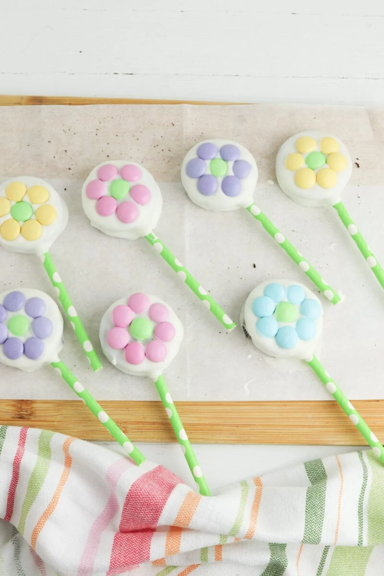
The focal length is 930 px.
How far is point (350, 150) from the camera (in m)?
0.640
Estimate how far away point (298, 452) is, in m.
0.602
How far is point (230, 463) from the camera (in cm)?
59.9
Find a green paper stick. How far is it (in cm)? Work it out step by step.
Pixel: (181, 435)
Opposite edges: (158, 377), (207, 495)
Size in pixels = √((207 − 158)² + (495 − 377)²) = 128 px
Actual size ≈ 8.0 cm
Depth = focal length × actual size ÷ size in pixels = 930 × 8.0 ÷ 128 = 58.1 cm
